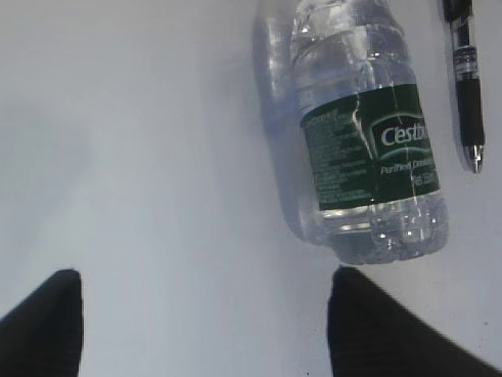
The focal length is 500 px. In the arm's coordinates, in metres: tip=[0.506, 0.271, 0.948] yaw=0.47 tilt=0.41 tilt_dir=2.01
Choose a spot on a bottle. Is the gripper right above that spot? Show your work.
Bottle: pixel (382, 214)
Where the gripper would land: (196, 237)
Gap right in the picture ≈ 0.087 m
Gap up in the picture ≈ 0.017 m
Picture right, in the arm's axes = (cos(yaw), sin(yaw)) = (cos(0.47), sin(0.47)) = (0.892, 0.453)
Picture up, in the arm's axes = (-sin(yaw), cos(yaw)) = (-0.453, 0.892)
Move = gap right · picture right + gap up · picture up = 0.087 · (0.892, 0.453) + 0.017 · (-0.453, 0.892) = (0.070, 0.055) m
New position = tip + move = (0.506, 0.271) + (0.070, 0.055) = (0.576, 0.326) m
Length of the move = √(0.070² + 0.055²) = 0.089 m
Lined up (within 0.02 m)? 0.089 ≥ 0.02, so no
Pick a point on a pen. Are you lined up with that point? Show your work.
Pen: pixel (468, 96)
Where the gripper would land: (196, 237)
Gap right in the picture ≈ 0.155 m
Gap up in the picture ≈ 0.083 m
Picture right, in the arm's axes = (cos(yaw), sin(yaw)) = (cos(0.47), sin(0.47)) = (0.892, 0.453)
Picture up, in the arm's axes = (-sin(yaw), cos(yaw)) = (-0.453, 0.892)
Move = gap right · picture right + gap up · picture up = 0.155 · (0.892, 0.453) + 0.083 · (-0.453, 0.892) = (0.101, 0.144) m
New position = tip + move = (0.506, 0.271) + (0.101, 0.144) = (0.607, 0.415) m
Length of the move = √(0.101² + 0.144²) = 0.176 m
Lined up (within 0.02 m)? 0.176 ≥ 0.02, so no
